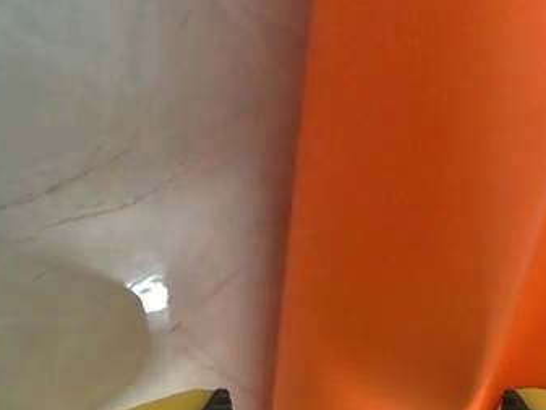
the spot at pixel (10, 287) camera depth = 8.4 cm.
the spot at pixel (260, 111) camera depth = 9.5 cm.
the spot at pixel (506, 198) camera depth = 8.7 cm.
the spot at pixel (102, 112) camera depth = 8.2 cm.
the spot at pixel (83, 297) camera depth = 9.0 cm.
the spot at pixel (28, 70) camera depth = 7.5 cm.
